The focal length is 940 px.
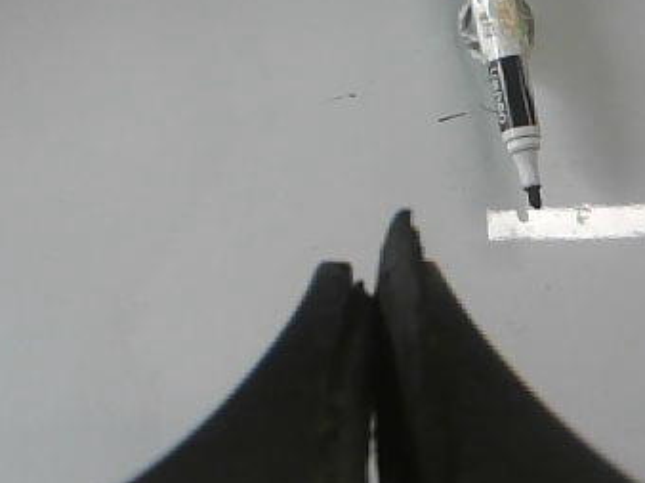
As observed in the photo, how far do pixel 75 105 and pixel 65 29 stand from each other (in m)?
0.03

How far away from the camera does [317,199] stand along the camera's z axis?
37.6 centimetres

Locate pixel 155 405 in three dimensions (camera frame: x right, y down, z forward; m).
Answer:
(-0.063, 0.061, 0.377)

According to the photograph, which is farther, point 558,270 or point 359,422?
point 558,270

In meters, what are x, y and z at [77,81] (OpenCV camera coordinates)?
(-0.100, -0.066, 0.387)

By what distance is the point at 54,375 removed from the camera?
380 millimetres

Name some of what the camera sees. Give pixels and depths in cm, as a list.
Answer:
- slim black-and-white marker [499,42]: 34.8 cm

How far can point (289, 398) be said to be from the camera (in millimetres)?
83

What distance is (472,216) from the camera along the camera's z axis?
0.37 meters

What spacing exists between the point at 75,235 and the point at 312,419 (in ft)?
1.05

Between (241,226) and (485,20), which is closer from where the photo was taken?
(485,20)

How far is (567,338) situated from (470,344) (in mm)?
285

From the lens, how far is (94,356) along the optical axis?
37.9 cm

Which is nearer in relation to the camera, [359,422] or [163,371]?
[359,422]

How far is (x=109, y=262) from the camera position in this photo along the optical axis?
0.38m

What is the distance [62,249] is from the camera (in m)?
0.38

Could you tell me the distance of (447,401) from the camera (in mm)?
82

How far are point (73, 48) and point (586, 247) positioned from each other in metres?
0.22
